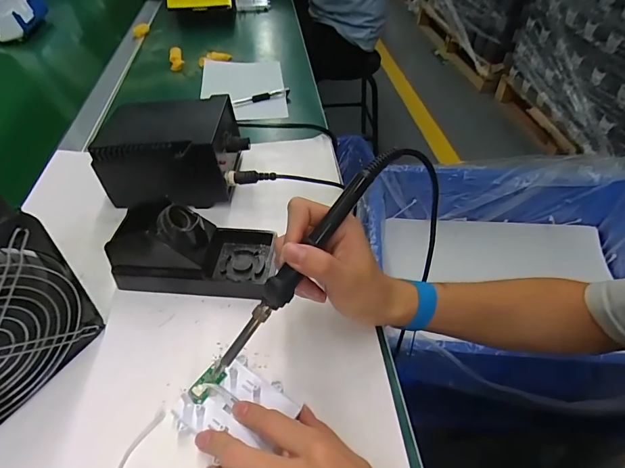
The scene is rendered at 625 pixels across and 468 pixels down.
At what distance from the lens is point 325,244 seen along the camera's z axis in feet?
0.954

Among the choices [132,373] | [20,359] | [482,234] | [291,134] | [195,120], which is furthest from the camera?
[482,234]

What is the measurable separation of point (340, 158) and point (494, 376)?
0.939 m

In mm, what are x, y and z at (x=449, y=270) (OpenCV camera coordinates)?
(322, 85, 911)

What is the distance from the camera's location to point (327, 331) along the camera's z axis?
34.5 centimetres

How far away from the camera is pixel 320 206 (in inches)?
11.60

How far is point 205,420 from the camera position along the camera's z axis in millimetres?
287

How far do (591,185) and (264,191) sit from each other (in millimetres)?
644

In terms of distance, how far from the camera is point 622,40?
42.56 inches

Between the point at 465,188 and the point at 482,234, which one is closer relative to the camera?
the point at 465,188

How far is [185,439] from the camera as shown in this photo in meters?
0.284

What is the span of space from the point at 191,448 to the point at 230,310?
0.397ft

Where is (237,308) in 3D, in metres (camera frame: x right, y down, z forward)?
(-0.072, 0.071, 0.371)

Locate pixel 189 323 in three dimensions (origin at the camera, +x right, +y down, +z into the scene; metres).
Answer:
(-0.112, 0.082, 0.353)

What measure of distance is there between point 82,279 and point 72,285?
114 millimetres

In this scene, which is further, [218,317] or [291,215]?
[218,317]

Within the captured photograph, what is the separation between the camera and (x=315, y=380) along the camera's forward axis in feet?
1.059

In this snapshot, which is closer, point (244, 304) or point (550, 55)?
point (244, 304)

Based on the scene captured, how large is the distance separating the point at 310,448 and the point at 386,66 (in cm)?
191.2

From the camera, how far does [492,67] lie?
5.722ft

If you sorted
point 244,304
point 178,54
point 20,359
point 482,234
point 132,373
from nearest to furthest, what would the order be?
point 20,359 < point 132,373 < point 244,304 < point 178,54 < point 482,234

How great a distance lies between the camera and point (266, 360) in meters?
0.332

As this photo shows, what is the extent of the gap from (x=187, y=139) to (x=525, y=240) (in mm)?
740
